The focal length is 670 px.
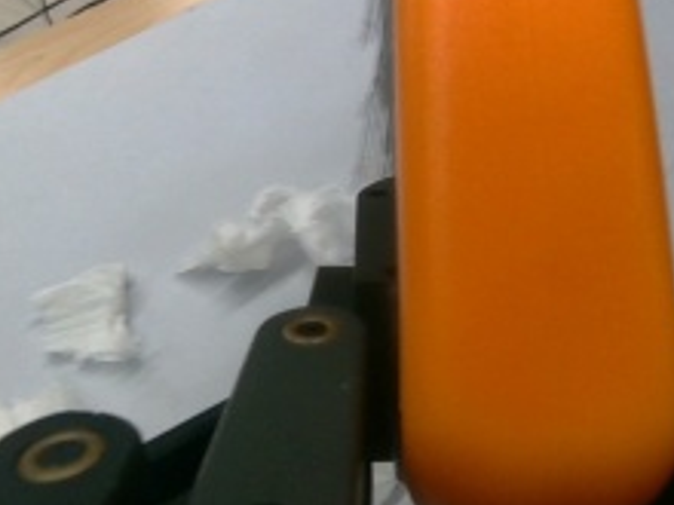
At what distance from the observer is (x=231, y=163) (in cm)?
30.6

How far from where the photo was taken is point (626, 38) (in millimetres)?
75

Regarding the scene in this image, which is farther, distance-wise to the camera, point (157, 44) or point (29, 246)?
point (157, 44)

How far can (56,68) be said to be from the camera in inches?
16.66

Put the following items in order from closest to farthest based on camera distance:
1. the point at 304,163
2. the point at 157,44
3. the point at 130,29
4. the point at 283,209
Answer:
the point at 283,209 → the point at 304,163 → the point at 157,44 → the point at 130,29

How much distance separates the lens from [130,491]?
0.209 ft

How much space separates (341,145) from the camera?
1.006 ft

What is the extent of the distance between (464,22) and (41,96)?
337 mm

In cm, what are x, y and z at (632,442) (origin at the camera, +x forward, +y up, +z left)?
(6.0, -1.8, -2.8)

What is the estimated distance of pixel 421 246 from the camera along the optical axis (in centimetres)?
6.9

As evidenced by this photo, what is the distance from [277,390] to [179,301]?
0.182 meters

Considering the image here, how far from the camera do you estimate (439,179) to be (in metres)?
0.071

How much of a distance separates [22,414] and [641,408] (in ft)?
0.668

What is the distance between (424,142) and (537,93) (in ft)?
0.046

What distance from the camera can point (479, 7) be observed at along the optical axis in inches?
3.05

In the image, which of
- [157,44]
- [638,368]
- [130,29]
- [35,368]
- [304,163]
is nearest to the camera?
[638,368]

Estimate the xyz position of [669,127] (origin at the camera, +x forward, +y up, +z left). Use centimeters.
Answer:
(28.9, 5.8, -15.1)

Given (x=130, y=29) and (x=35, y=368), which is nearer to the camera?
(x=35, y=368)

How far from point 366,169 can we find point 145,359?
12.2cm

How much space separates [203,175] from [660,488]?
0.262 m

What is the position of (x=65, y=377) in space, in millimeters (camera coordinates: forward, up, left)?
(229, -42, 88)

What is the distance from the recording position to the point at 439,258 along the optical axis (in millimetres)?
68

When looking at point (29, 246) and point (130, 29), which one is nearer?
point (29, 246)
